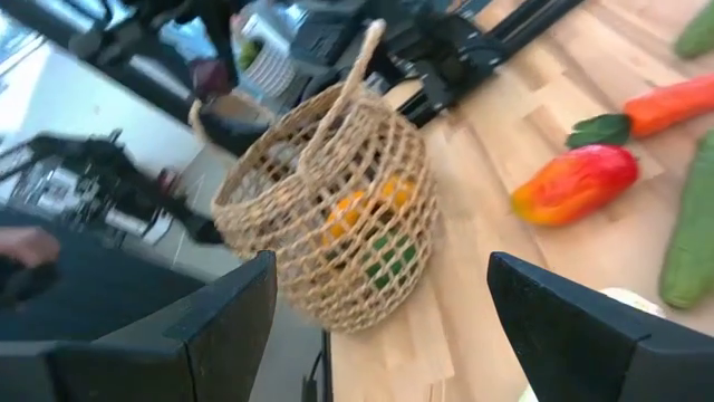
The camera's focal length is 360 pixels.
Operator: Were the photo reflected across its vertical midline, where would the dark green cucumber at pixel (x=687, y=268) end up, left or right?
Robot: Left.
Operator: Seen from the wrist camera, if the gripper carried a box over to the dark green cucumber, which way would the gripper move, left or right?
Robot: Right.
